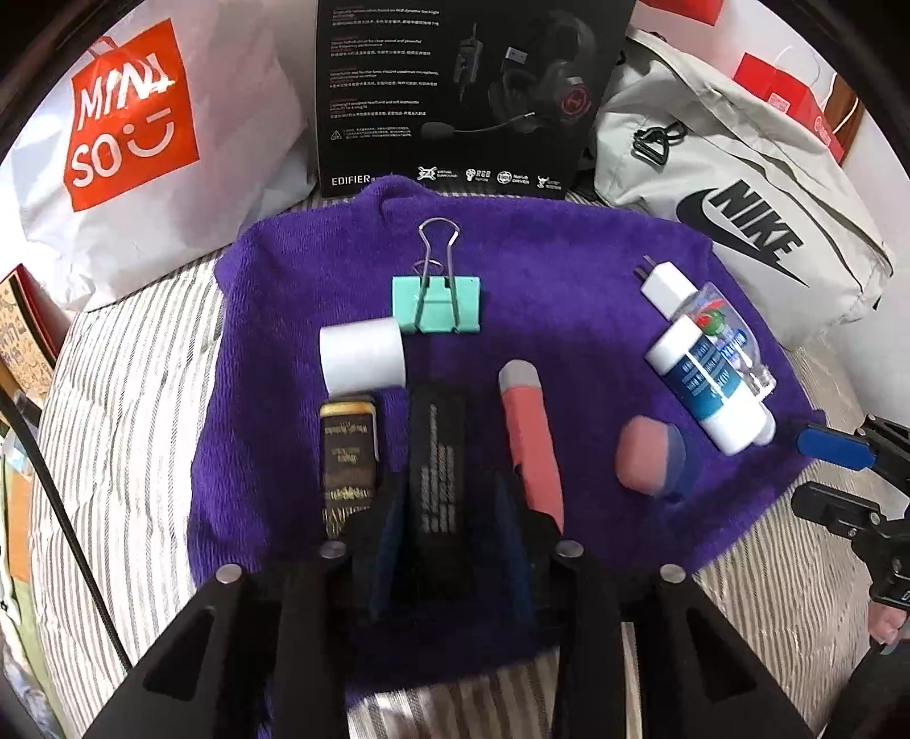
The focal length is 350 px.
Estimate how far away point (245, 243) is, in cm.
14.1
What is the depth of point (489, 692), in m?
0.10
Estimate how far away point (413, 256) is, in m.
0.18
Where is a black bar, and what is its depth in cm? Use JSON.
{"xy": [437, 472], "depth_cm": 12.2}
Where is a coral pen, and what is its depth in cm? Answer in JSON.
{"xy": [532, 444], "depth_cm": 12.3}
